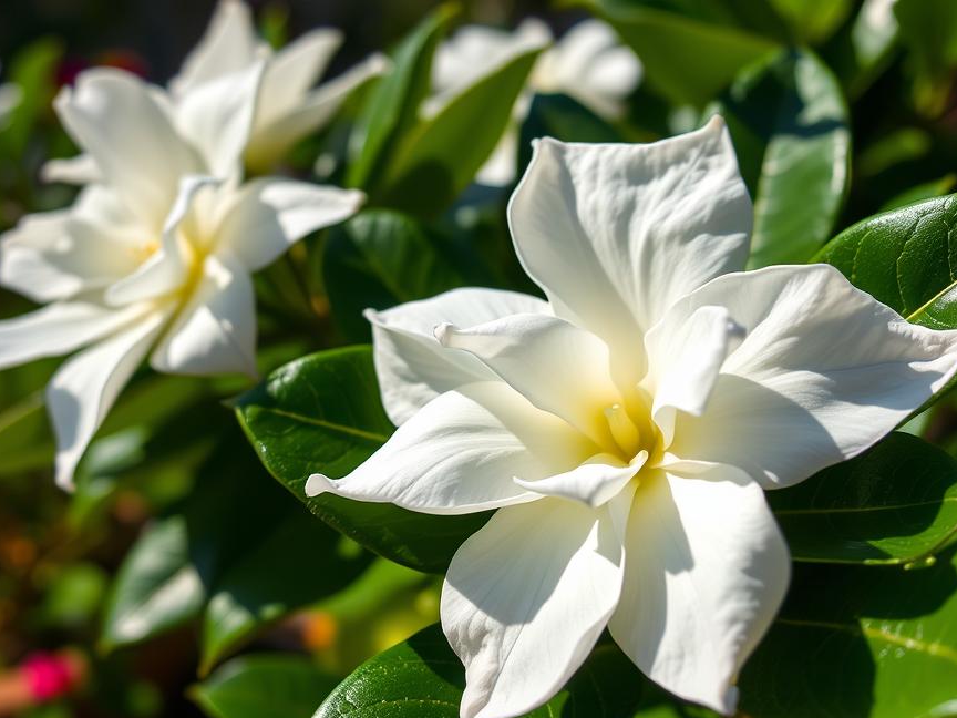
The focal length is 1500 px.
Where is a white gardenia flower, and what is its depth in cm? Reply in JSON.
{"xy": [627, 422], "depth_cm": 23.2}
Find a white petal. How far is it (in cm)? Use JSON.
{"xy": [813, 372], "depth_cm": 21.3}
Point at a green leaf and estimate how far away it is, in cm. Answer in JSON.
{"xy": [894, 643], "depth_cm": 21.6}
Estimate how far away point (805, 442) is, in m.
0.211
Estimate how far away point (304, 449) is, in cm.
24.3
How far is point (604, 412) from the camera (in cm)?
23.2
